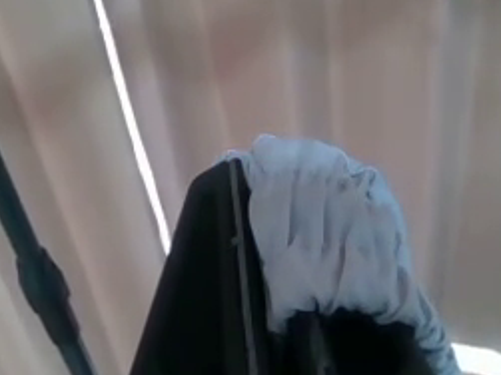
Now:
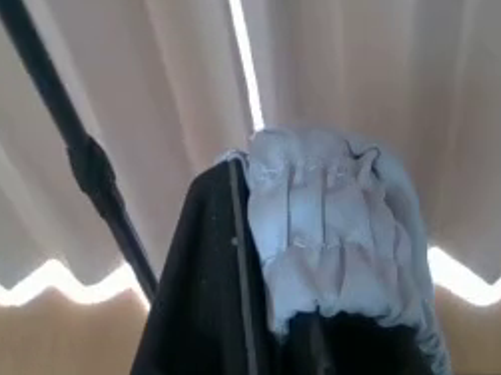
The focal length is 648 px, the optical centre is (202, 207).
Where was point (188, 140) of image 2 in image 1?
[99, 297]
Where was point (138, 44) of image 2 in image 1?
[39, 200]
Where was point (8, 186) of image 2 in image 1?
out of view
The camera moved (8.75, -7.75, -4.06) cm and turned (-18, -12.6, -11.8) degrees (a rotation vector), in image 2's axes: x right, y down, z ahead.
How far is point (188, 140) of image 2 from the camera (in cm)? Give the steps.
Same point in image 1: (99, 297)
Lens distortion: small
With the camera's turn undone = (99, 297) rotated by (18, 12.6, 11.8) degrees = (247, 84)
Disparity in x = 247 − 188 = 59 px
Pixels from centre = 247 − 202 = 45 px
Depth = (focal length × move right − pixels from centre × move ahead) ÷ disparity = (648 × 8.75 − 45 × (-4.06)) ÷ 59 = (5670 − (-182.7)) ÷ 59 = 5852.7 ÷ 59 = 99.2 cm
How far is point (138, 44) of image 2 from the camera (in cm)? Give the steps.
Same point in image 1: (39, 200)
Lens distortion: small
With the camera's turn undone = (39, 200) rotated by (18, 12.6, 11.8) degrees = (206, -27)
Disparity in y = -27 − 44 = -71 px
Pixels from centre = -27 − 207 = -234 px
Depth = (focal length × move down − pixels from centre × move ahead) ÷ disparity = (648 × (-7.75) − (-234) × (-4.06)) ÷ (-71) = (-5022 − 950.04) ÷ (-71) = -5972.04 ÷ (-71) = 84.1 cm
